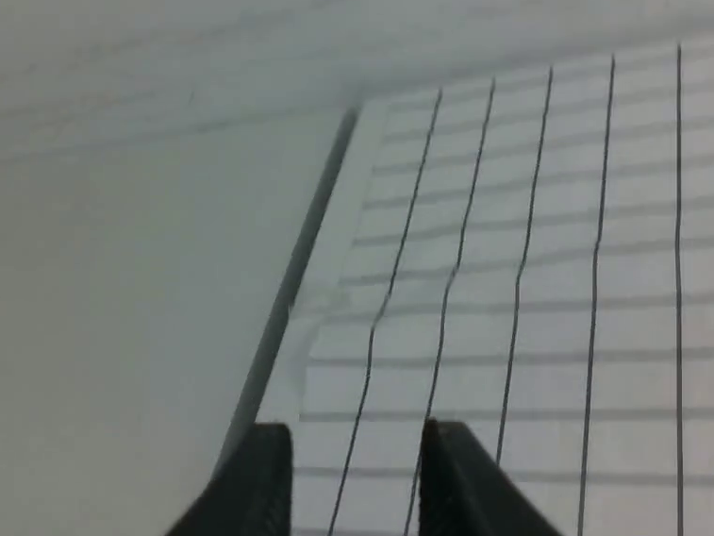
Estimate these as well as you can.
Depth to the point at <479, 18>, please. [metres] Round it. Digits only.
0.72

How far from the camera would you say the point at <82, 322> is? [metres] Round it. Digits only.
0.74

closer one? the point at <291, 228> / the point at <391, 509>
point at <391, 509>

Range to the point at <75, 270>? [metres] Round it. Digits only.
0.79

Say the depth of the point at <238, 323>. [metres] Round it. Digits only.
0.66

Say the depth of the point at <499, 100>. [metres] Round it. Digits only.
0.72

